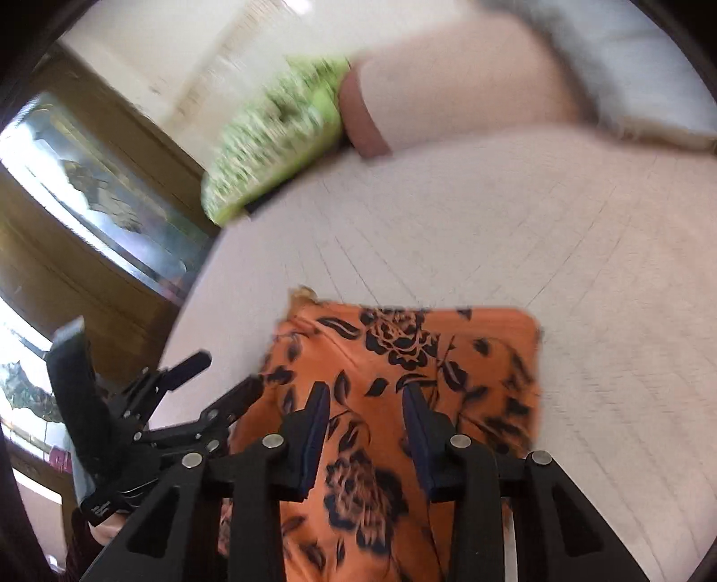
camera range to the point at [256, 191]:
56.0 cm
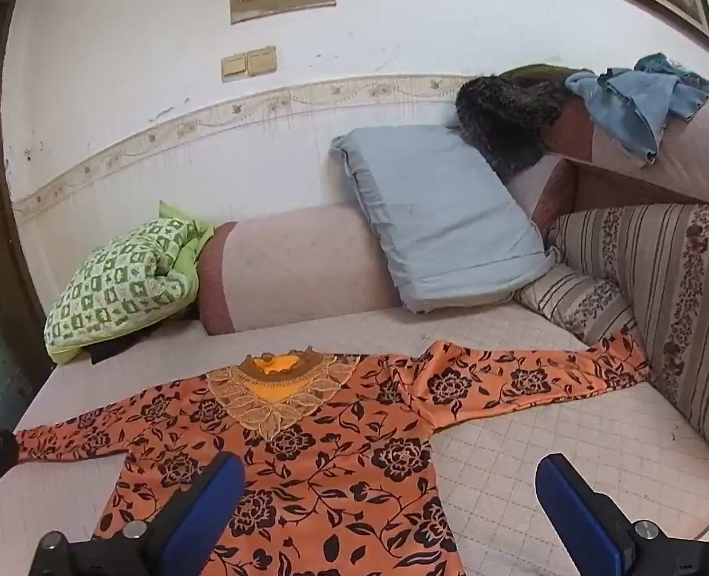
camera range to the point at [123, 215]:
101.5 cm
